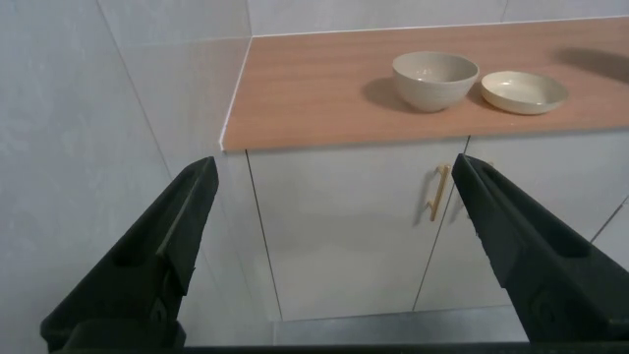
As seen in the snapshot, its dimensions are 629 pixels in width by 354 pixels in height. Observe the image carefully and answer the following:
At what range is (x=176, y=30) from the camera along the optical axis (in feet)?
1.136

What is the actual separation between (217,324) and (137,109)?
329 millimetres

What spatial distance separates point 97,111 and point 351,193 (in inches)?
18.62

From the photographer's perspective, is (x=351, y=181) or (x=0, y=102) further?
(x=351, y=181)

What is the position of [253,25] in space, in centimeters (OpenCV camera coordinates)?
(-17.5, -45.1, 91.8)

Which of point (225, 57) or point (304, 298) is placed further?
point (304, 298)

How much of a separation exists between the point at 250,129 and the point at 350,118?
169 millimetres

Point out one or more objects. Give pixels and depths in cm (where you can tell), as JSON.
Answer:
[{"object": "cream bowl", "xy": [434, 79]}, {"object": "shallow cream dish", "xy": [523, 91], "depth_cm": 62.3}]

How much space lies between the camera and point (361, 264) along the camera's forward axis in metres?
0.789

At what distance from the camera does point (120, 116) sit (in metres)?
0.235

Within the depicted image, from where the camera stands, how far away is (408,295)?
915 millimetres

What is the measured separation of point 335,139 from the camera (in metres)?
0.517

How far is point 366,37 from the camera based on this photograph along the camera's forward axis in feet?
2.985

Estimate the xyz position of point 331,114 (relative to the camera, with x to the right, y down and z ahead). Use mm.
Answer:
(31, -117, 558)

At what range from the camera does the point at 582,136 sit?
1.887 ft

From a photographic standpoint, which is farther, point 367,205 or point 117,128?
point 367,205

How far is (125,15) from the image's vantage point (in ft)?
0.812

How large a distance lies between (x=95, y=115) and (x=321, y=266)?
65.1cm
